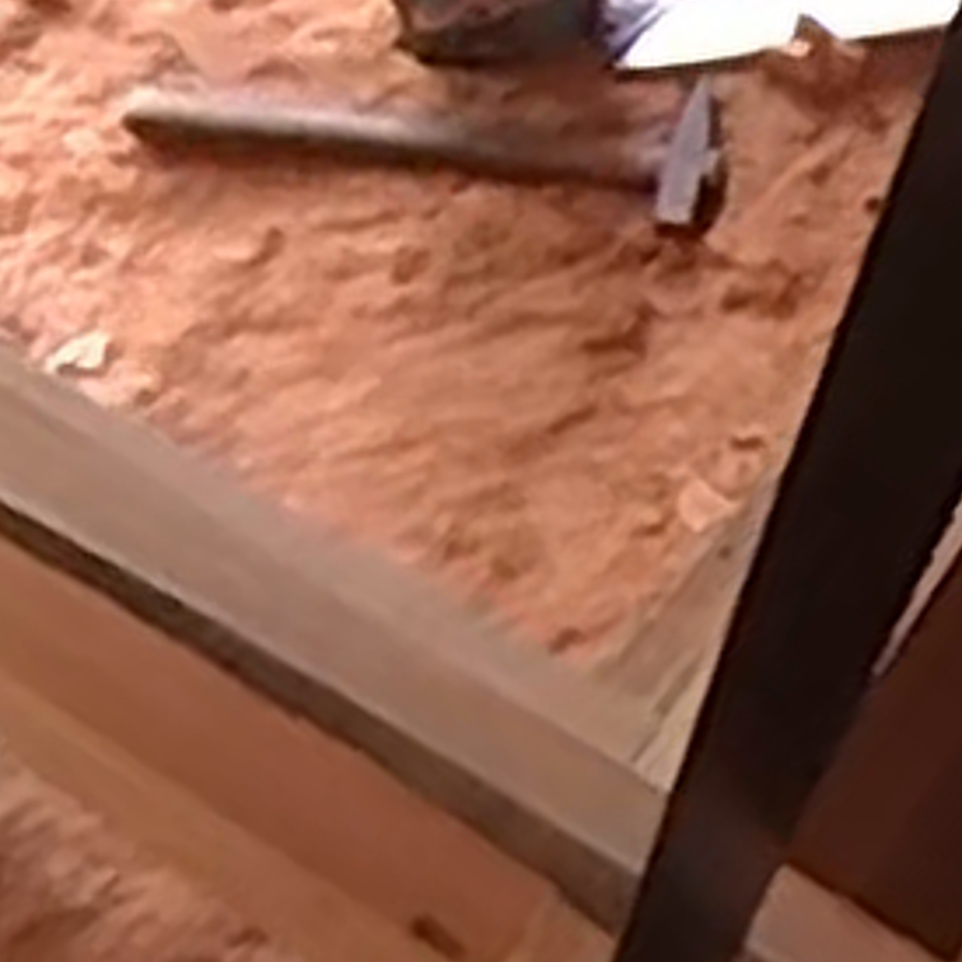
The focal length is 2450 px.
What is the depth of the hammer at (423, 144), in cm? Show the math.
Opposite edges: (129, 133), (722, 125)
Real span across the line of sight ≈ 30.3 cm
Span in the image = sqrt((722 - 129)^2 + (133 - 125)^2) = 593 px
Depth = focal length * real span / span in the image = 2450 * 30.3 / 593 = 125.2 cm
